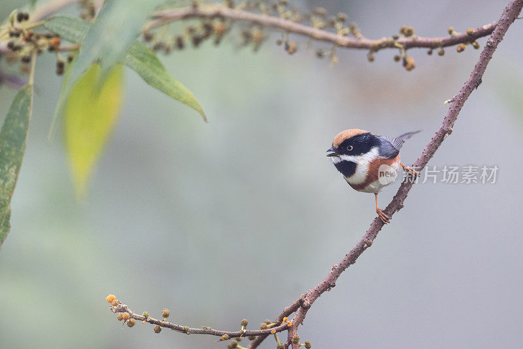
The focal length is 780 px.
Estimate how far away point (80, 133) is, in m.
0.55
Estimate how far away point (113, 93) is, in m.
0.56
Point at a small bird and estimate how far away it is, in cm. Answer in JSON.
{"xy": [369, 160], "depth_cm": 41.5}
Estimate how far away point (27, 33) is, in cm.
45.8
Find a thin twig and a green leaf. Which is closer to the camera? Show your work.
Thin twig: at (311, 31), depth ≈ 48.7 cm
Green leaf: at (131, 61), depth ≈ 40.6 cm
Depths: 40.6 < 48.7
Closer to the camera: green leaf
